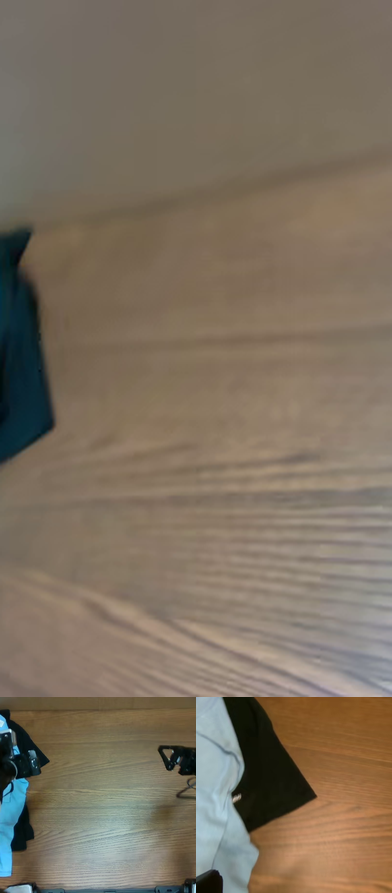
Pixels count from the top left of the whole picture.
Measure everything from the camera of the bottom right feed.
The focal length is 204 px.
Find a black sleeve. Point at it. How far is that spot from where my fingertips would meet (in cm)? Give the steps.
Where the fingertips would meet: at (317, 881), depth ≈ 9.5 cm
Black sleeve: at (272, 776), depth ≈ 31.7 cm
Forward = object depth - fingertip depth = 31.7 - 9.5 = 22.2 cm
Right of the fingertips ≈ -7.3 cm
Down from the fingertips ≈ -8.7 cm
Distance = √(forward² + right² + down²) = √(22.2² + (-7.3)² + (-8.7)²) = 24.9 cm
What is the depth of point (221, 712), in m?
0.315
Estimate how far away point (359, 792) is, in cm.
35.0
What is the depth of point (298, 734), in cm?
35.4
